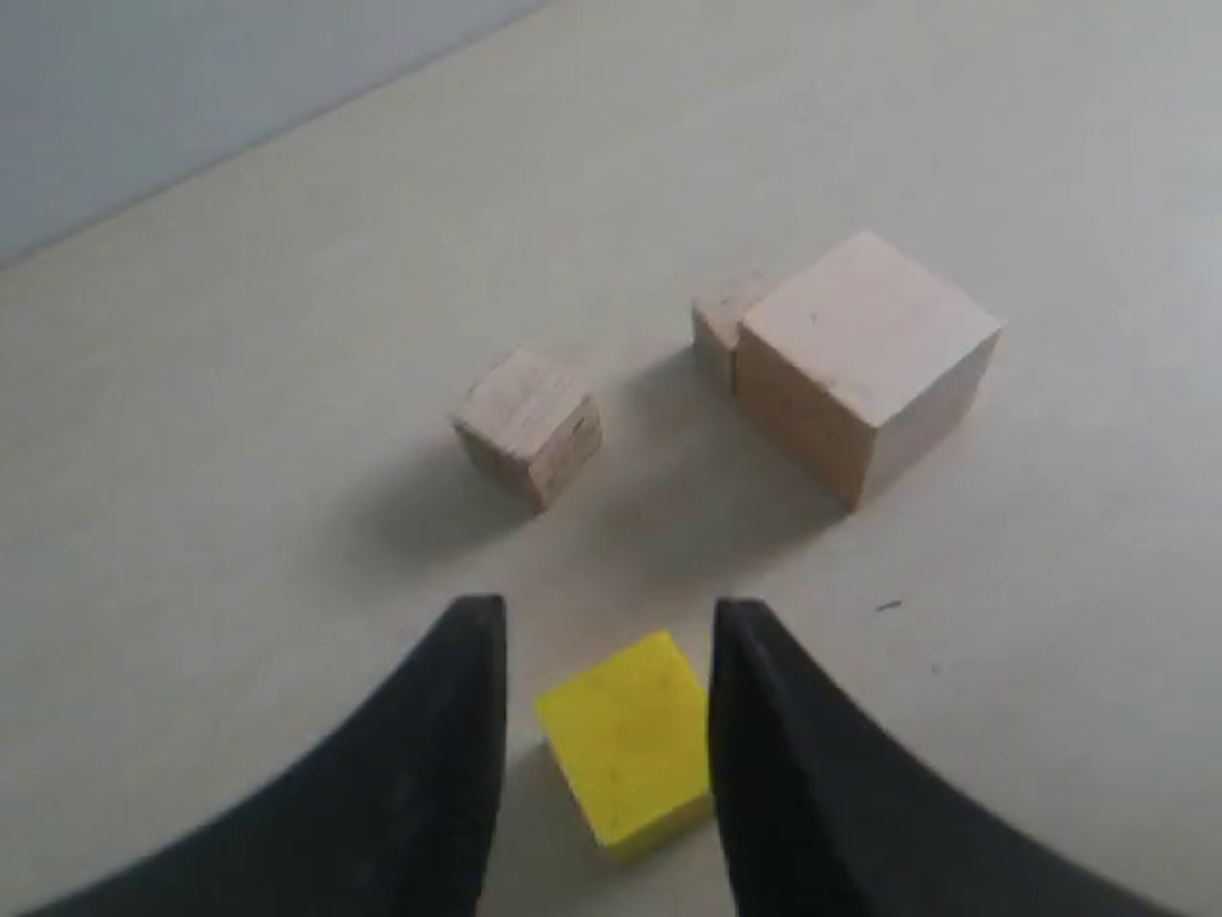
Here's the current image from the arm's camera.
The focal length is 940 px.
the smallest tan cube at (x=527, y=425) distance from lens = 43 cm
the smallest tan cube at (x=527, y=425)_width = 6 cm
